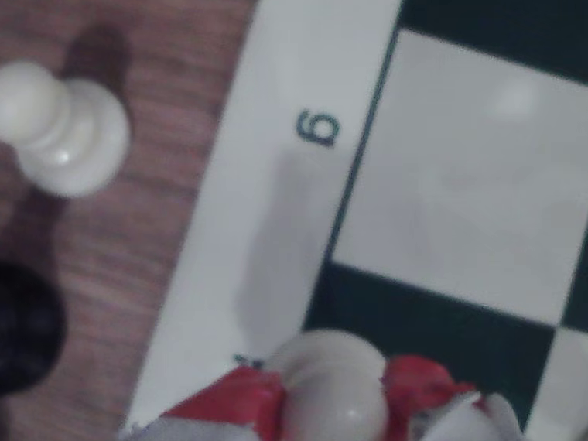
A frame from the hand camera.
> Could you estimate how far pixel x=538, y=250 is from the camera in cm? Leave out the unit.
14.3
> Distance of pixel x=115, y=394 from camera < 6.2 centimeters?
no
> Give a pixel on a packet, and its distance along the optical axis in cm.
not in the image
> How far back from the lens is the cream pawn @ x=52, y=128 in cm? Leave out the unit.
12.9
